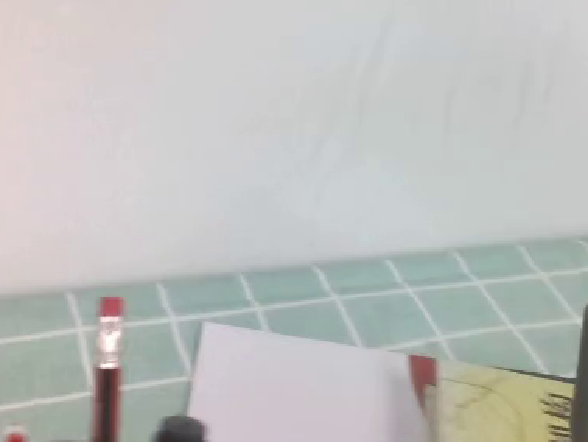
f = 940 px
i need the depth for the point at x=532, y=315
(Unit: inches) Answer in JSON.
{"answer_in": 23.5}
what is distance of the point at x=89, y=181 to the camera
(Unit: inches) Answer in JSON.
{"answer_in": 20.4}
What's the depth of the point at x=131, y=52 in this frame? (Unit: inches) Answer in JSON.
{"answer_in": 19.0}
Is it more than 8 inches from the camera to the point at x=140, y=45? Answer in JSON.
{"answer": true}
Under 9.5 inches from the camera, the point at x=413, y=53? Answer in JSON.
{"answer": false}
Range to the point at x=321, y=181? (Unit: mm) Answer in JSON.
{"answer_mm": 570}
